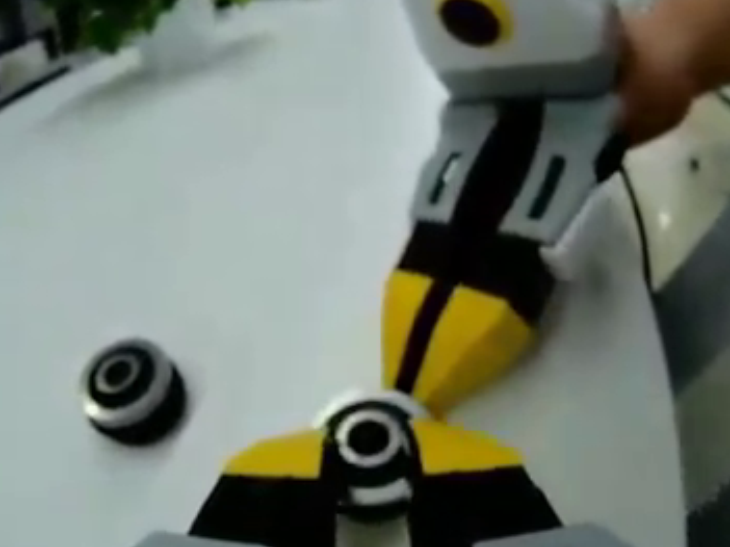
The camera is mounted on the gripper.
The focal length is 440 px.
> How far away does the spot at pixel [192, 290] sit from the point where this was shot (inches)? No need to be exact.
8 inches
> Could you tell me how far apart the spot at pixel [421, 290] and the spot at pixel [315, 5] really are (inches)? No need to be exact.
48 inches
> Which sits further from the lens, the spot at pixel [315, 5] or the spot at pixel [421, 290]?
the spot at pixel [315, 5]
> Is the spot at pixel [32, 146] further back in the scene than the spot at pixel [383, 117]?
yes
